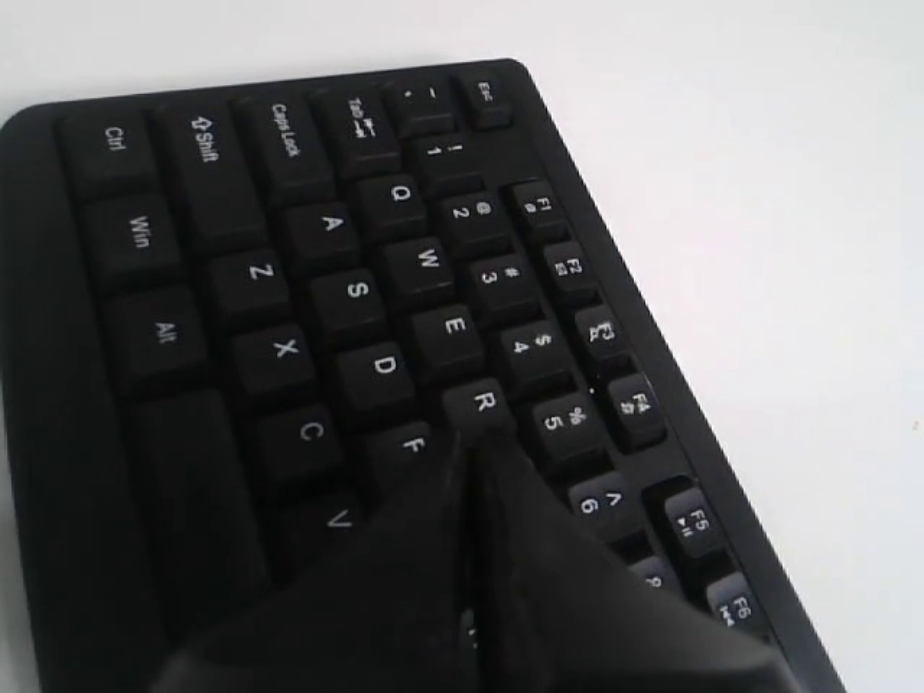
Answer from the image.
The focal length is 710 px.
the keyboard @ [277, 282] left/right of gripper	left
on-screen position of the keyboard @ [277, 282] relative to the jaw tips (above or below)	above
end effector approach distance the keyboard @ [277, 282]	1.9 in
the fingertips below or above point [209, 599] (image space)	above
